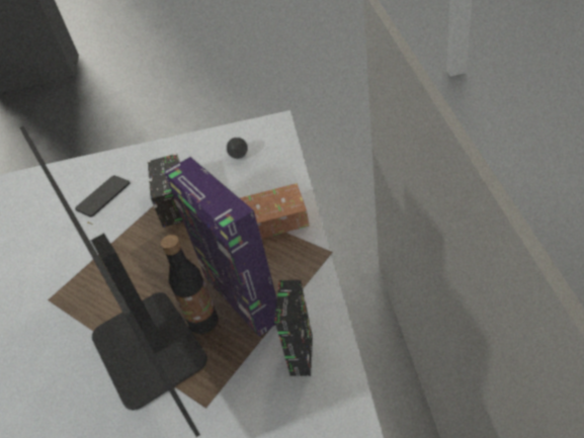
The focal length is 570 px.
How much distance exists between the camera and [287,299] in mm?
912

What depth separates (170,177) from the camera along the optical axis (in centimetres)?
97.4

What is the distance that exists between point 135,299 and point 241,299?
188 millimetres

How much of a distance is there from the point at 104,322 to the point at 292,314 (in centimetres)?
45.2

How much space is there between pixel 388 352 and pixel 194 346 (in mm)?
974

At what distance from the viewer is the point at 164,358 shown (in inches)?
41.40

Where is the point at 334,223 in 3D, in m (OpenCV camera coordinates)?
(0.172, 0.017, 2.331)

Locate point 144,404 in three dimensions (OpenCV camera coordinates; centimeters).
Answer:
(-26.0, 32.6, 99.3)

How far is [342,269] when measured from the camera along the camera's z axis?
7.059 feet

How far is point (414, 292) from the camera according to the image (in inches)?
62.15

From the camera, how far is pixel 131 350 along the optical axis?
1075mm

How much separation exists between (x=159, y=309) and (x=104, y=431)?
10.01 inches

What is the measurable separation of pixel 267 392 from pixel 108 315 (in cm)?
39.0

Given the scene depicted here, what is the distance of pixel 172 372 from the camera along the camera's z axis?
1.03 meters

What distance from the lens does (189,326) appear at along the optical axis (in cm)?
108.7

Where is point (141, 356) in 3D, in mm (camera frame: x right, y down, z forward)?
(-284, 259, 1062)

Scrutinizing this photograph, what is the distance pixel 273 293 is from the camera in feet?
3.37
